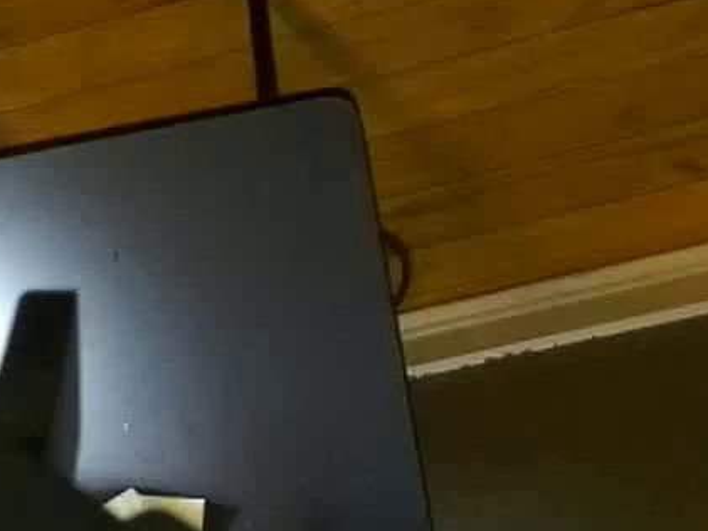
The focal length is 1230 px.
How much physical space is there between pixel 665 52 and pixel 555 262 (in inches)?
9.57

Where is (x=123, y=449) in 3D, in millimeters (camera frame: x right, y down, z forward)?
(-119, 95, 632)

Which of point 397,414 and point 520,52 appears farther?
point 520,52

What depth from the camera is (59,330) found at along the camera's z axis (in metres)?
0.143

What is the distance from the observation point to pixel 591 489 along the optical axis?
3.537 feet

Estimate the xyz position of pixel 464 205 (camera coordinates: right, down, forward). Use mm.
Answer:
(112, -63, 1320)

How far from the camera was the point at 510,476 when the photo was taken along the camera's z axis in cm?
111.4

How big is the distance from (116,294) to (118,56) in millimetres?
671

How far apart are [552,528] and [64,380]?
37.48 inches

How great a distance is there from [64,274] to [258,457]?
0.140 m

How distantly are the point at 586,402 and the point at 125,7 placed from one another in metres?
0.579

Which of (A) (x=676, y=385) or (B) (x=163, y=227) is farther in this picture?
(A) (x=676, y=385)

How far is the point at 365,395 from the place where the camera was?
2.070 ft

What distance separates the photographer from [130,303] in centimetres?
60.0

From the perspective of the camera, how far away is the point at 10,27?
119.6 cm

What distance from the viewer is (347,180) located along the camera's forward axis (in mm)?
586

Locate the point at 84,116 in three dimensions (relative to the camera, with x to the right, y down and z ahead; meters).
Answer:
(-0.277, -0.153, 1.240)

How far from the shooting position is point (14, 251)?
23.01 inches

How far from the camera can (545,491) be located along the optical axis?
3.563 ft

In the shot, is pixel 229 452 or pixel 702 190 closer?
pixel 229 452

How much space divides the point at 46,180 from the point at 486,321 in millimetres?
808
